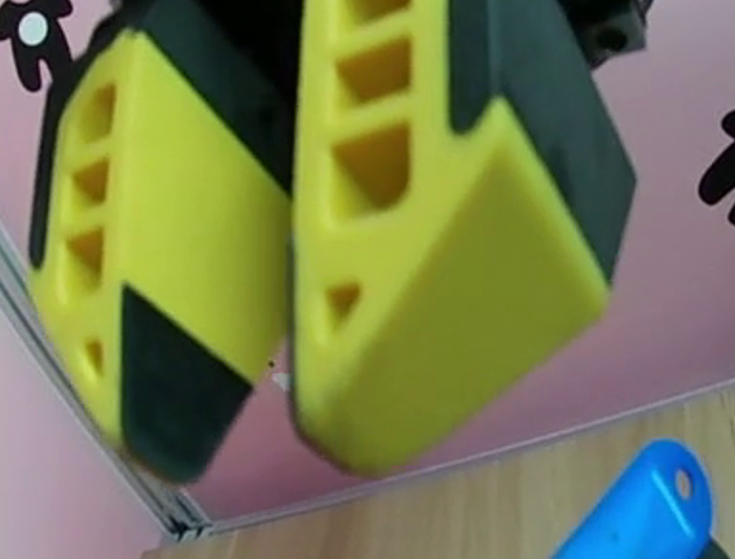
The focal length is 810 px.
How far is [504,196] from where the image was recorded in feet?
0.239

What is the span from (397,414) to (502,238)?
0.021m

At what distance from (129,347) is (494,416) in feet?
2.266

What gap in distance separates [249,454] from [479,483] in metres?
0.283

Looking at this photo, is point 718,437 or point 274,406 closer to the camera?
point 718,437

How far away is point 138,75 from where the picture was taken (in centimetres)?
10.9

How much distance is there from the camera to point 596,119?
91 mm

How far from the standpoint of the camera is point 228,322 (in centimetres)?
11.3

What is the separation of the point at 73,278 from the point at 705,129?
1.928 feet

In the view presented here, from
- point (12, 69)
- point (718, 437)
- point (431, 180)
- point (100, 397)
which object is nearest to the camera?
point (431, 180)

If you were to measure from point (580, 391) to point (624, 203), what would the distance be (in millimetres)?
668

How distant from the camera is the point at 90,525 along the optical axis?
792mm

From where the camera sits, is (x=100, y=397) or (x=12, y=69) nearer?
(x=100, y=397)

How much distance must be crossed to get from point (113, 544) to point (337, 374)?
2.734 ft

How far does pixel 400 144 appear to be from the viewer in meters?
0.081

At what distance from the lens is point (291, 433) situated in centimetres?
82.0

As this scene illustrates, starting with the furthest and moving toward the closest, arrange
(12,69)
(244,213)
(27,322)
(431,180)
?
(27,322) > (12,69) > (244,213) > (431,180)

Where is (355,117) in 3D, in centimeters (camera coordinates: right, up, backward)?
(-0.2, 1.7, -8.3)

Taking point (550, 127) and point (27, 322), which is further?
point (27, 322)

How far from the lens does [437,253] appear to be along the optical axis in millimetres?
73

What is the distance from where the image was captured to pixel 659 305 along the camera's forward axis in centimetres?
67.2

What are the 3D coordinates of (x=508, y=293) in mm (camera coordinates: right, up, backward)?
(14, -1, -78)

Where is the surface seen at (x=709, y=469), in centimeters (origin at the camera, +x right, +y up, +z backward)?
(25.2, -14.1, -54.6)
